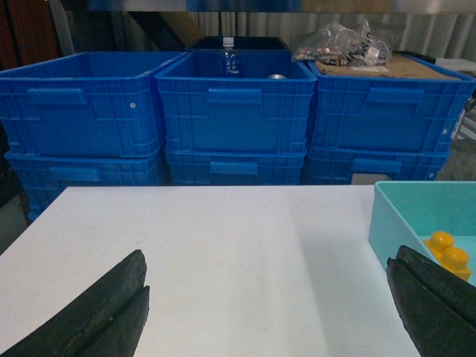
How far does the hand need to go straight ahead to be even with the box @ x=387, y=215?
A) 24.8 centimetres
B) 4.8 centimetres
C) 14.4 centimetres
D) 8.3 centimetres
A
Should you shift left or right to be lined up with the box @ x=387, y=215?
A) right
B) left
A
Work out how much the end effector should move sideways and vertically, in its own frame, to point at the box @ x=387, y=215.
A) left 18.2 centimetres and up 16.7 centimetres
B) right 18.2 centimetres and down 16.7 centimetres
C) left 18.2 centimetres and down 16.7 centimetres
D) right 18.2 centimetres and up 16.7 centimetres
B
